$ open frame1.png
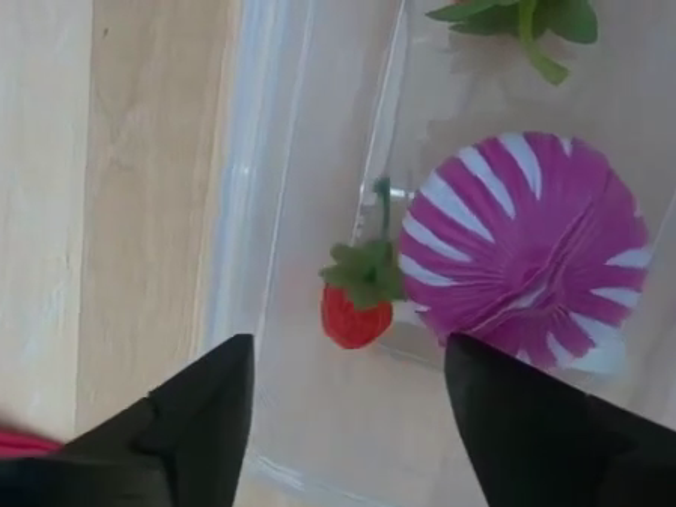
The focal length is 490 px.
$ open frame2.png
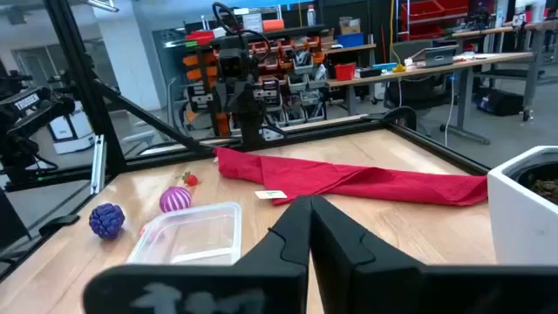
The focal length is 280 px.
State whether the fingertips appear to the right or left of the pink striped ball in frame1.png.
left
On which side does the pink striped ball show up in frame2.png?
left
